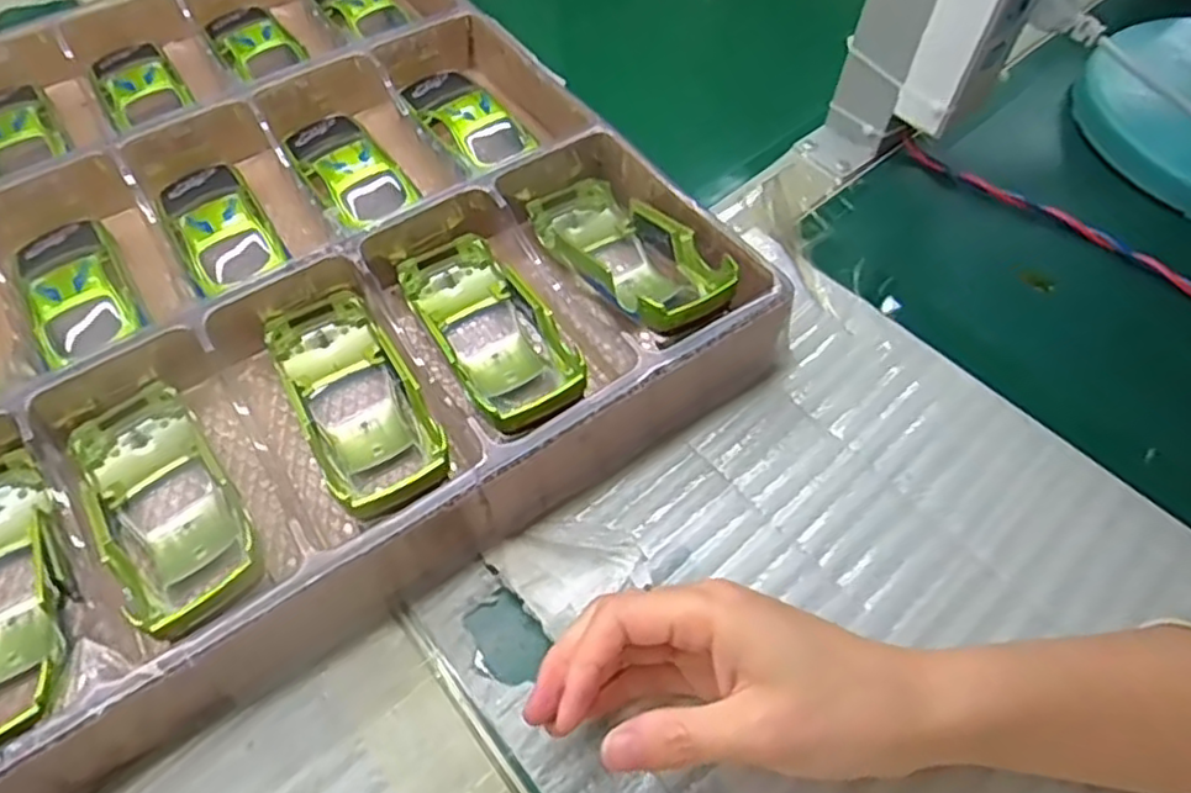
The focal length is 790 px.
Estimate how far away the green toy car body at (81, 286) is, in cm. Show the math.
Endpoints: (48, 233), (99, 352)
True size ≈ 6.9 cm
Size in pixels = √((99 − 48)² + (352 − 233)²) = 129 px
Depth = focal length × true size / size in pixels = 790 × 6.9 / 129 = 42.3 cm
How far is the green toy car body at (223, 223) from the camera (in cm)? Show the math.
Endpoints: (195, 171), (247, 282)
True size ≈ 6.9 cm
Size in pixels = √((247 − 195)² + (282 − 171)²) = 123 px
Depth = focal length × true size / size in pixels = 790 × 6.9 / 123 = 44.3 cm
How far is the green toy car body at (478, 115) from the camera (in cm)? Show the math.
Endpoints: (422, 78), (511, 161)
True size ≈ 7.5 cm
Size in pixels = √((511 − 422)² + (161 − 78)²) = 122 px
Depth = focal length × true size / size in pixels = 790 × 7.5 / 122 = 48.6 cm
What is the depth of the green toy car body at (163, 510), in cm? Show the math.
Endpoints: (114, 407), (212, 616)
True size ≈ 10.1 cm
Size in pixels = √((212 − 114)² + (616 − 407)²) = 231 px
Depth = focal length × true size / size in pixels = 790 × 10.1 / 231 = 34.5 cm
